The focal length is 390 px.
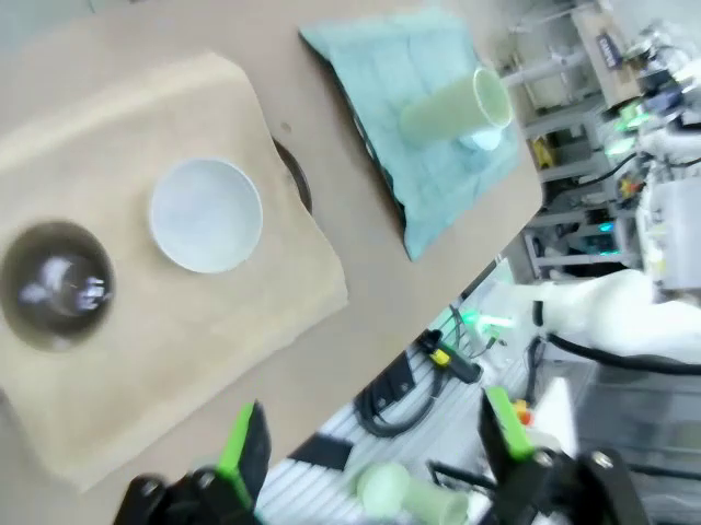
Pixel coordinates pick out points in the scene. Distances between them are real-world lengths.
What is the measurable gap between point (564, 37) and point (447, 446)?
5.095m

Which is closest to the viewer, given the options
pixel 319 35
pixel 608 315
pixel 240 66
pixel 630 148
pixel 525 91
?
pixel 240 66

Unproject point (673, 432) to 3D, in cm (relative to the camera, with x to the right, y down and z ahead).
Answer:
(292.2, 137.2, 263.4)

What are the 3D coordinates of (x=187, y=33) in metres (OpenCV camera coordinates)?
(-0.203, -0.302, 0.380)

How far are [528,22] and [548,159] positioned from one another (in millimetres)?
1932

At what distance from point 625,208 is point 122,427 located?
247.1 cm

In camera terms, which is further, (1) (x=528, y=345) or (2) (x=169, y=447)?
(1) (x=528, y=345)

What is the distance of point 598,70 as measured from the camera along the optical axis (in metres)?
1.533

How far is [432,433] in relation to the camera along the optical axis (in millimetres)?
844

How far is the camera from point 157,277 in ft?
1.207

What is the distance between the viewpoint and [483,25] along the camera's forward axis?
8.200 feet

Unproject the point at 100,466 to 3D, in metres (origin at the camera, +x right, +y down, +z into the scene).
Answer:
(-0.263, 0.187, 0.316)

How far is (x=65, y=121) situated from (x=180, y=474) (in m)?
0.400

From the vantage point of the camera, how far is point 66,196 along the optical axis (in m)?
0.307

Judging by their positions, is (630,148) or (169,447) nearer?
(169,447)

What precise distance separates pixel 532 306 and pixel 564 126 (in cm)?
165.2

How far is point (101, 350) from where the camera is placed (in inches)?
13.02

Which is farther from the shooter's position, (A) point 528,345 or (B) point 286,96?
(A) point 528,345

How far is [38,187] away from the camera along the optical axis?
0.288 m

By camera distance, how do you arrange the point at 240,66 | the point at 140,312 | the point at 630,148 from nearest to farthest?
the point at 140,312 < the point at 240,66 < the point at 630,148

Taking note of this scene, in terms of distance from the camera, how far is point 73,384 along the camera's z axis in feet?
1.011

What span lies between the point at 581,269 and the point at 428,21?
8.095ft

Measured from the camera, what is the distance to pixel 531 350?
0.999m
